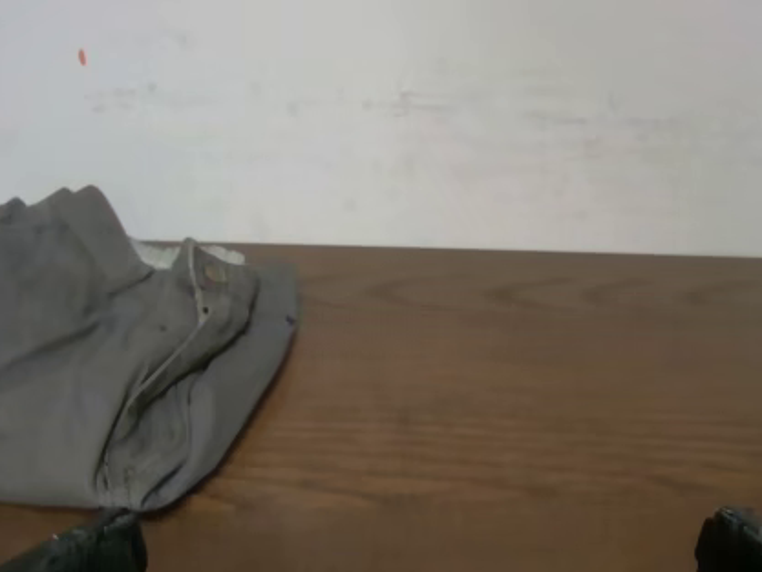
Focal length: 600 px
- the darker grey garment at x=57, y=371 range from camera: 33 centimeters
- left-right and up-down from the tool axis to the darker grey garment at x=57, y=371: 20 centimeters left, 9 centimeters down
